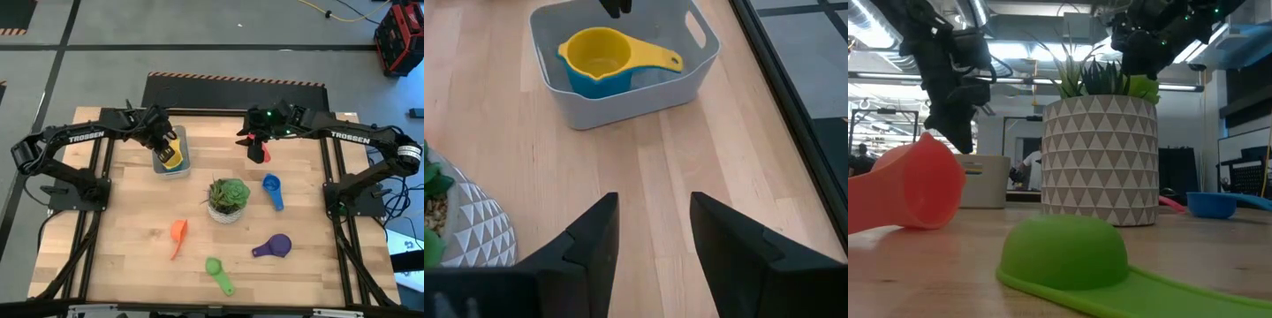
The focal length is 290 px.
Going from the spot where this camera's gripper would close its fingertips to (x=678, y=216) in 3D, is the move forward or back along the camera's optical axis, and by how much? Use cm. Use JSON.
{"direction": "forward", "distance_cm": 19.7}

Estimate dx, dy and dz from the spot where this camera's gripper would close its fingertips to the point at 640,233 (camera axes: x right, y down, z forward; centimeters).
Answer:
(-0.3, 5.9, 18.8)

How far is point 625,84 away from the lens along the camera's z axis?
13.48 inches

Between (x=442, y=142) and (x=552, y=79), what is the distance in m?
0.154

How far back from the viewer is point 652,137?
0.351 m

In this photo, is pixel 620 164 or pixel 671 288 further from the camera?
pixel 620 164

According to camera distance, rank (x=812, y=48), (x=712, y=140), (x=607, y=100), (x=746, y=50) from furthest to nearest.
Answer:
(x=812, y=48), (x=746, y=50), (x=712, y=140), (x=607, y=100)

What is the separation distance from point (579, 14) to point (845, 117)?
1555 mm

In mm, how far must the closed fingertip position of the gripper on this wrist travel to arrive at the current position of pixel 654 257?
195

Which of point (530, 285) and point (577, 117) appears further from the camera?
point (577, 117)

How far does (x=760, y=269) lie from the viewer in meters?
0.061

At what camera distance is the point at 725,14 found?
1.503ft

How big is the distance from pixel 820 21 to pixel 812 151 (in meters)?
1.899

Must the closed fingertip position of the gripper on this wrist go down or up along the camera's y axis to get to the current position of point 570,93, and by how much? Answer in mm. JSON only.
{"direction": "up", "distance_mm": 84}

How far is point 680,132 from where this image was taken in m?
0.355

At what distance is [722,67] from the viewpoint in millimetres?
406

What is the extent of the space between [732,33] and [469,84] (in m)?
0.388

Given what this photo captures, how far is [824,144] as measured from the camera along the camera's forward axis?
1.095 ft

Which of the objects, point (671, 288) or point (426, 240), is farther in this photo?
point (671, 288)

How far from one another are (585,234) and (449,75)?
0.421m

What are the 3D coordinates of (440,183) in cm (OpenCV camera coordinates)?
(-12.6, 1.6, 18.0)

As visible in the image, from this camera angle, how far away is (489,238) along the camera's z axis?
0.216 metres

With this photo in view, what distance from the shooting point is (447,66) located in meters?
0.393

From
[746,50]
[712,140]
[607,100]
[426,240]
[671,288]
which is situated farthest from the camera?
[746,50]

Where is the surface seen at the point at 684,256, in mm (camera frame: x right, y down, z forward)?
(48, 98, 288)

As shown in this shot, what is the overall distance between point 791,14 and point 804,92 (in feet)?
2.044

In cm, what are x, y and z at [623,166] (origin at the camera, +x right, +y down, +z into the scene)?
(-1.4, 0.9, 33.1)
